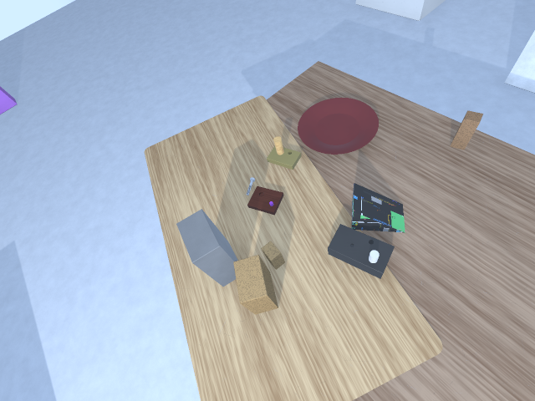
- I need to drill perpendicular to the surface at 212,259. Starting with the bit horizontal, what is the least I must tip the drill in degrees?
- 0°
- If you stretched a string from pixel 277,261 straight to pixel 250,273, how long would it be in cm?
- 8 centimetres
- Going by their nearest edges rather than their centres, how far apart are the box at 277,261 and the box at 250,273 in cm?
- 1 centimetre
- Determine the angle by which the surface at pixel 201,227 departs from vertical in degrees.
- 90°
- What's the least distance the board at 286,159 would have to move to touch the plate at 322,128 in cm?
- 2 centimetres
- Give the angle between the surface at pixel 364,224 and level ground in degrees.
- 90°
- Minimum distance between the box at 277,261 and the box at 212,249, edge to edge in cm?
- 5 centimetres
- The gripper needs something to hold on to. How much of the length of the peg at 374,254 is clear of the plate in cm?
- 2 centimetres
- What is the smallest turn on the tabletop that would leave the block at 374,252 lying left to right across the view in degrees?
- 32°
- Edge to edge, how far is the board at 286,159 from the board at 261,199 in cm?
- 7 centimetres
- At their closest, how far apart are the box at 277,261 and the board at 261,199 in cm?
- 8 centimetres
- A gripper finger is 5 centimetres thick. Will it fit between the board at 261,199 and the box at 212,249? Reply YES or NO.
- YES
